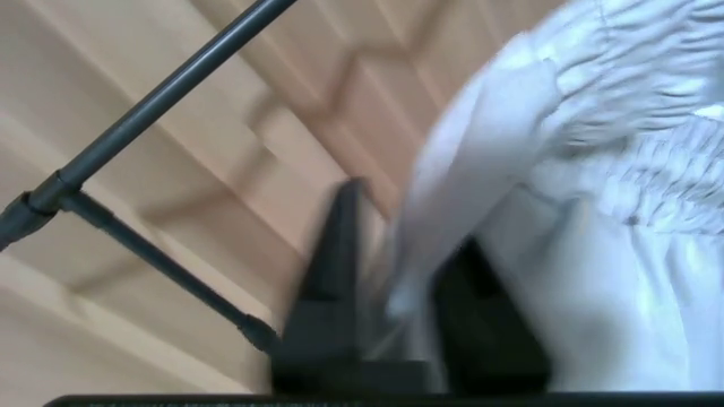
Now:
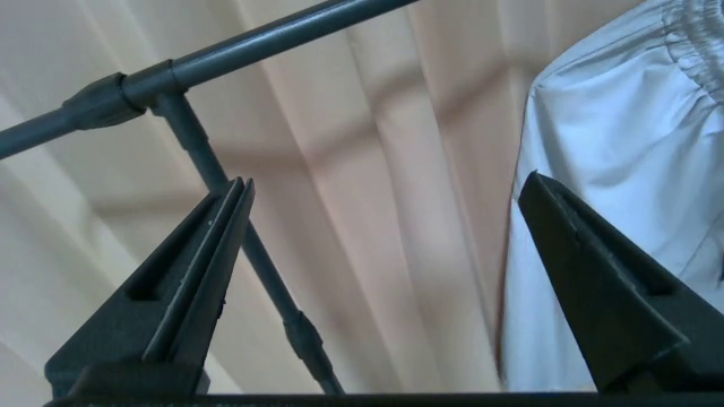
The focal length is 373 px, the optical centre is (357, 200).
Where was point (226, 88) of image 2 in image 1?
[135, 160]
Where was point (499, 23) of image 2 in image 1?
[335, 26]
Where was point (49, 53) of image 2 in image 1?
out of view
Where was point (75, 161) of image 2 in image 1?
[39, 258]
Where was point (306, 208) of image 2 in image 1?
[246, 228]
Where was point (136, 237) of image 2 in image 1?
[116, 300]
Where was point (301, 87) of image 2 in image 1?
[198, 135]
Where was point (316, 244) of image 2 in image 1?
[268, 254]
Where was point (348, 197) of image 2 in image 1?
[278, 206]
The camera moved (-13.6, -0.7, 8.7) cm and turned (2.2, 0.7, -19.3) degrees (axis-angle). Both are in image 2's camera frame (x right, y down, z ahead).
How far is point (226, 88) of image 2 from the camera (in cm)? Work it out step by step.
Match in image 1: (135, 160)
Lens distortion: small
With the camera's turn undone = (135, 160) rotated by (-2.2, -0.7, 19.3) degrees = (154, 102)
Parallax in x = 154 - 226 = -72 px
Pixels from centre = 154 - 357 = -203 px
Depth = (focal length · move right - pixels from centre · move ahead) / parallax = (373 · (-13.6) - (-203) · 8.7) / (-72) = (-5072.8 - (-1766.1)) / (-72) = -3306.7 / (-72) = 45.9 cm
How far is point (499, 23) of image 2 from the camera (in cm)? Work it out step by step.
Match in image 1: (335, 26)
Lens distortion: small
With the camera's turn undone = (335, 26) rotated by (-2.2, -0.7, 19.3) degrees = (386, 45)
Parallax in x = 386 - 499 = -113 px
Pixels from centre = 386 - 357 = 29 px
Depth = (focal length · move right - pixels from centre · move ahead) / parallax = (373 · (-13.6) - 29 · 8.7) / (-113) = (-5072.8 - 252.3) / (-113) = -5325.1 / (-113) = 47.1 cm
